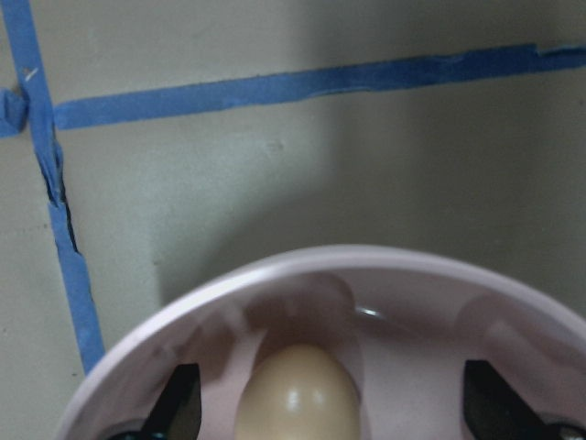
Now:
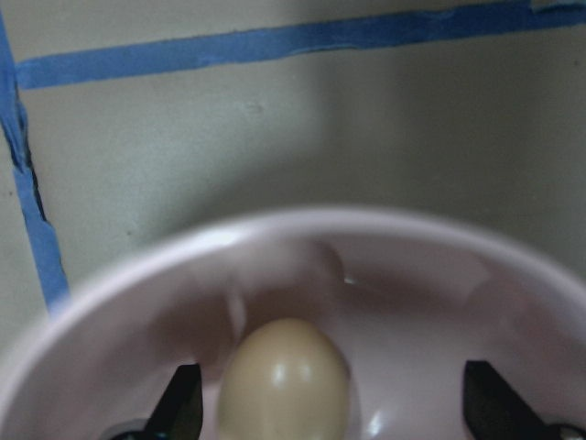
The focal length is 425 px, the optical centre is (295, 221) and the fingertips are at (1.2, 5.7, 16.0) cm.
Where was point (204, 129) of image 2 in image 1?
[228, 166]
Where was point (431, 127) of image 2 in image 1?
[442, 162]
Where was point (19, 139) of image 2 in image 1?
[55, 176]
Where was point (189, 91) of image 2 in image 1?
[214, 131]
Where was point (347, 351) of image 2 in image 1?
[357, 374]
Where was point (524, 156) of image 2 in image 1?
[532, 190]
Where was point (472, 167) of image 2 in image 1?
[483, 200]
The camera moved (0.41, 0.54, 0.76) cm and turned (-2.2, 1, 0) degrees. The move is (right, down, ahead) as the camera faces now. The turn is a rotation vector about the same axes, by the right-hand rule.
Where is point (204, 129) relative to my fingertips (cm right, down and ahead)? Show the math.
Match in image 1: (228, 166)
Lens distortion: small
With the camera's turn undone = (228, 166) rotated by (2.2, -1, 0) degrees = (220, 149)
Shift in y = 149 - 129 = 20 px
Pixels from centre = 149 - 221 = -72 px
Depth = (focal length * move down - pixels from centre * move ahead) / shift = (425 * 0.54 - (-72) * 0.76) / 20 = (229.5 - (-54.72)) / 20 = 284.22 / 20 = 14.2 cm
Right of the camera = (x - centre x) * depth / focal length = (204 - 295) * 14.2 / 425 = -3.0 cm
Down from the camera = (y - centre y) * depth / focal length = (129 - 221) * 14.2 / 425 = -3.1 cm
From the fingertips = (right, down, depth) - fingertips = (-3.0, -3.1, 14.2) - (1.2, 5.7, 16.0) = (-4.2, -8.8, -1.8) cm
Between the fingers? no
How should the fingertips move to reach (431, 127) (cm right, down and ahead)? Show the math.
Match in image 1: (442, 162)
Lens distortion: small
With the camera's turn undone = (442, 162) rotated by (2.2, -1, 0) degrees = (435, 146)
Shift in y = 146 - 127 = 19 px
Pixels from centre = 146 - 221 = -75 px
Depth = (focal length * move down - pixels from centre * move ahead) / shift = (425 * 0.54 - (-75) * 0.76) / 19 = (229.5 - (-57)) / 19 = 286.5 / 19 = 15.1 cm
Right of the camera = (x - centre x) * depth / focal length = (431 - 295) * 15.1 / 425 = 4.8 cm
Down from the camera = (y - centre y) * depth / focal length = (127 - 221) * 15.1 / 425 = -3.3 cm
From the fingertips = (right, down, depth) - fingertips = (4.8, -3.3, 15.1) - (1.2, 5.7, 16.0) = (3.6, -9.0, -0.9) cm
Between the fingers? no
